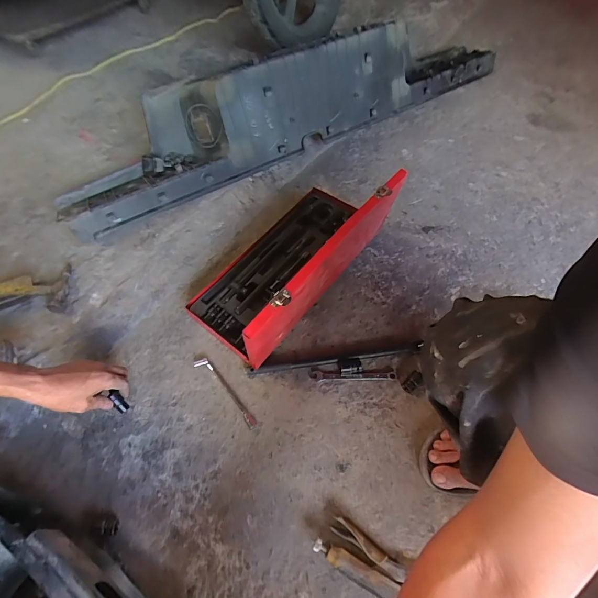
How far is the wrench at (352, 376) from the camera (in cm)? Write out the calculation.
Opposite edges: (308, 375), (395, 375)
Real span across the line of sight ~ 16.4 cm
Apparent span = 395 - 308 = 87 px
Focal length ~ 340 px
Depth = focal length * real span / apparent span = 340 * 16.4 / 87 = 64.1 cm
